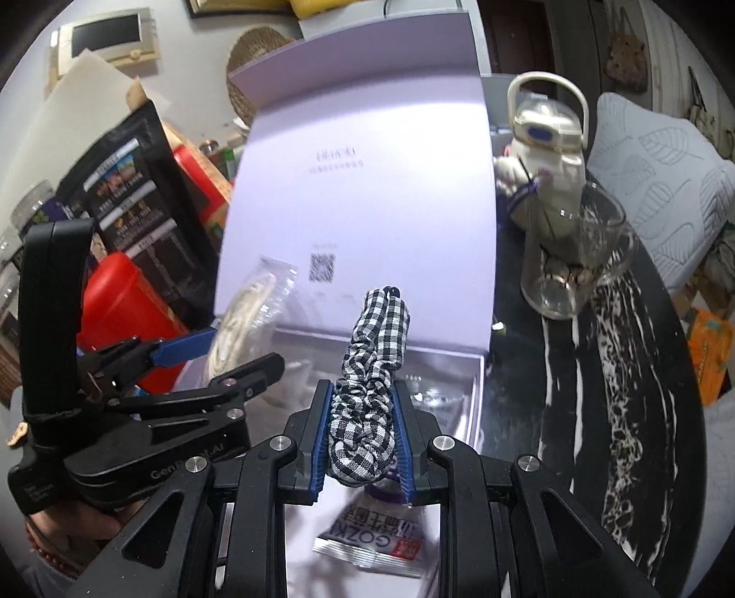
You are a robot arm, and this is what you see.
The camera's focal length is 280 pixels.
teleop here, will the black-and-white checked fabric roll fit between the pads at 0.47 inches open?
No.

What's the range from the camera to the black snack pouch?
8.7 inches.

